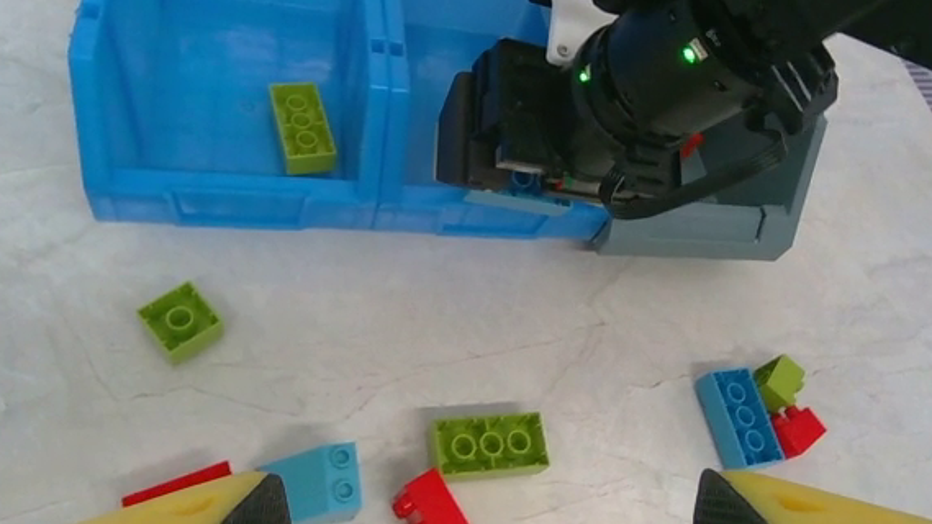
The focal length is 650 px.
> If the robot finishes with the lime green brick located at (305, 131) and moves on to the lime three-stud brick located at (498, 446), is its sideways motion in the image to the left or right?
right
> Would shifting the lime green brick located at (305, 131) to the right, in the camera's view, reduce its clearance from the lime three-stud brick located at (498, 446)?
yes
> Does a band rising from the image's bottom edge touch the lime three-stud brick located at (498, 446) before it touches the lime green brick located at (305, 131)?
yes
